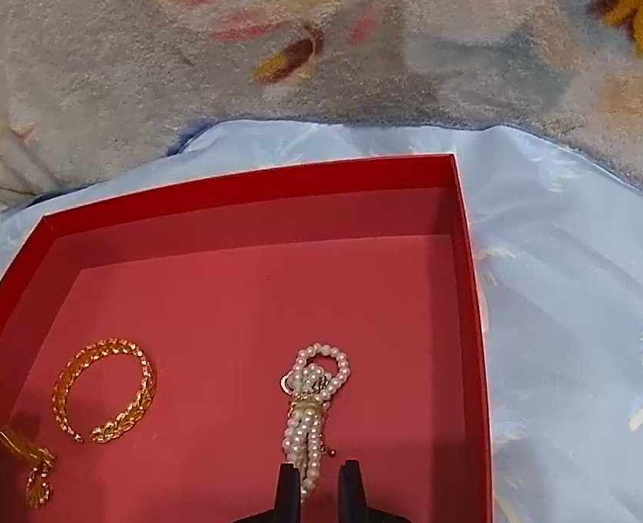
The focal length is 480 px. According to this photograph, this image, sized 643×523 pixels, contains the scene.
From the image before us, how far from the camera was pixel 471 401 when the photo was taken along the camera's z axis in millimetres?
154

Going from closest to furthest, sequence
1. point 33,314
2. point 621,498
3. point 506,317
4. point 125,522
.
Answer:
point 621,498 < point 125,522 < point 506,317 < point 33,314

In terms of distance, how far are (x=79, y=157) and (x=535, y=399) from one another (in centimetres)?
38.1

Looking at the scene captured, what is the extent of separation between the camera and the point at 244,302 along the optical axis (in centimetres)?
23.6

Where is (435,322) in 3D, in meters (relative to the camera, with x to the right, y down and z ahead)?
(0.051, 0.026, 0.206)

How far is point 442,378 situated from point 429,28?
0.174 meters

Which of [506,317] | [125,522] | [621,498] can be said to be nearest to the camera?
[621,498]

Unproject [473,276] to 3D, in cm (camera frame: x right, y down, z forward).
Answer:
(5.3, 0.4, 16.1)

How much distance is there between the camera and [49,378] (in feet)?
0.743

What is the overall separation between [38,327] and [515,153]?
0.933ft

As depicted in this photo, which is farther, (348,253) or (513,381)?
(348,253)

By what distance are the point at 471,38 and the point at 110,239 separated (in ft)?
0.762

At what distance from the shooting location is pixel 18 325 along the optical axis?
0.233 m

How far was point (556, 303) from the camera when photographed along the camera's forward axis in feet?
0.627

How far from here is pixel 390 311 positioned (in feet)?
0.707

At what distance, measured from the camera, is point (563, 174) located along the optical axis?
0.710 ft

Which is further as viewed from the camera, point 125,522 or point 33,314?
point 33,314

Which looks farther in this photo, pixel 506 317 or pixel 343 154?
pixel 343 154

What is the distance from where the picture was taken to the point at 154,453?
184mm

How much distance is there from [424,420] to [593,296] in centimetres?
9.6

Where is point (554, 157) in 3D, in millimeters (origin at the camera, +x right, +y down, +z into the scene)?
(119, -58, 223)

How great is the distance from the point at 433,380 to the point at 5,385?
0.224 metres

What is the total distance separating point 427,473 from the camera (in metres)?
0.159
